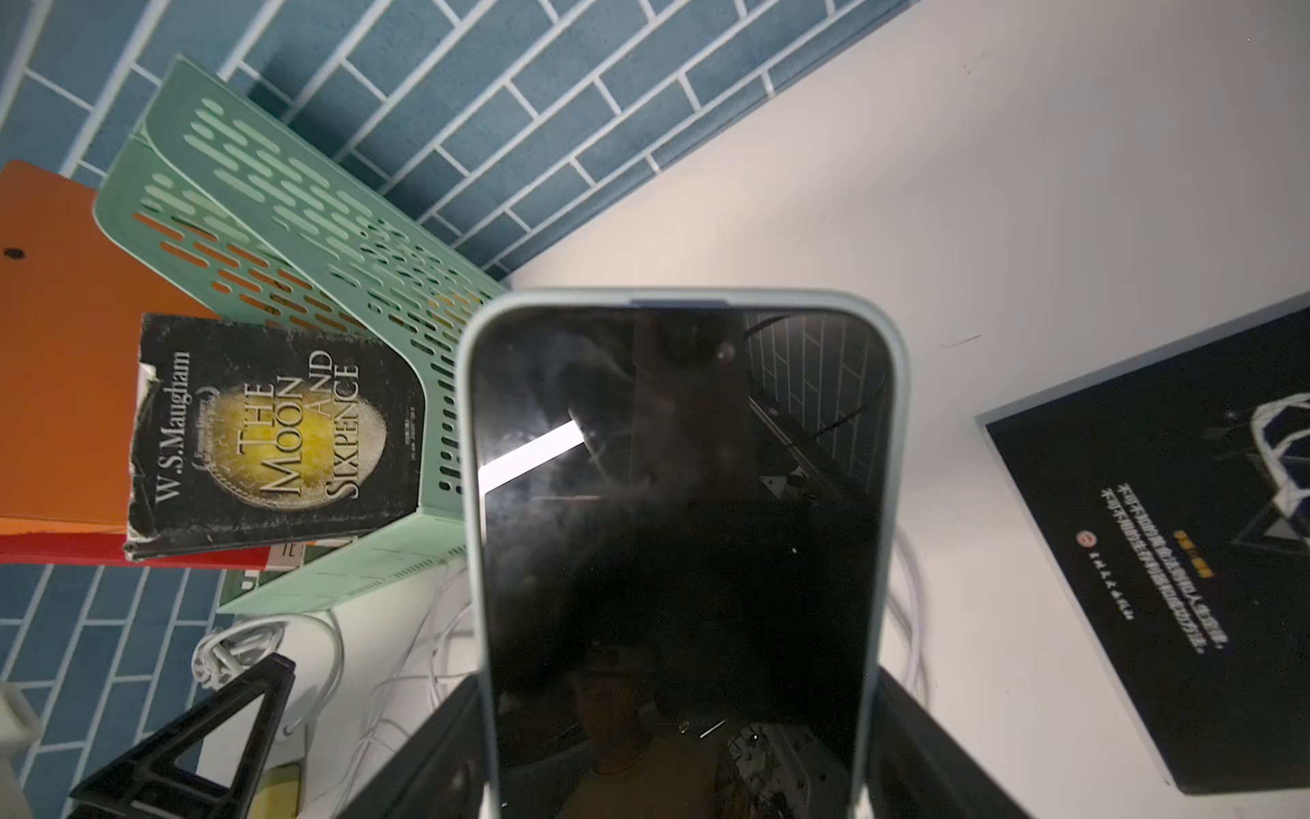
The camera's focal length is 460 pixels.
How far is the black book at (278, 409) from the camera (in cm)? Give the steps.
Actual span ≈ 15.0 cm
Opposite edges: (269, 543), (285, 328)
Apparent span = √((285 − 269)² + (543 − 328)²) = 216 px
Depth = focal length × actual span / apparent span = 460 × 15.0 / 216 = 31.9 cm
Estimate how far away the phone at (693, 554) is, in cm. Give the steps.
Actual span ≈ 7.3 cm
Opposite edges: (469, 554), (888, 554)
Apparent span = 888 − 469 = 419 px
Depth = focal length × actual span / apparent span = 460 × 7.3 / 419 = 8.0 cm
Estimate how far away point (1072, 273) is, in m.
0.25
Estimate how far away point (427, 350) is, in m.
0.39
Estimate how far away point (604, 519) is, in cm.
8.1
